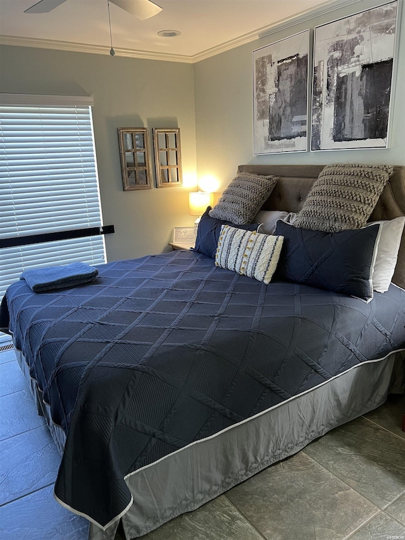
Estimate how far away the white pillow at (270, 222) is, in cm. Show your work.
Edges: (254, 220), (295, 220)
Actual size ≈ 31.0 cm
Size in pixels = 295 - 254 = 41 px
Focal length ≈ 400 px
Depth = focal length × actual size / size in pixels = 400 × 31.0 / 41 = 302.4 cm
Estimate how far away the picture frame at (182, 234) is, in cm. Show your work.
Edges: (172, 235), (194, 235)
Actual size ≈ 24.1 cm
Size in pixels = 194 - 172 = 22 px
Depth = focal length × actual size / size in pixels = 400 × 24.1 / 22 = 438.2 cm
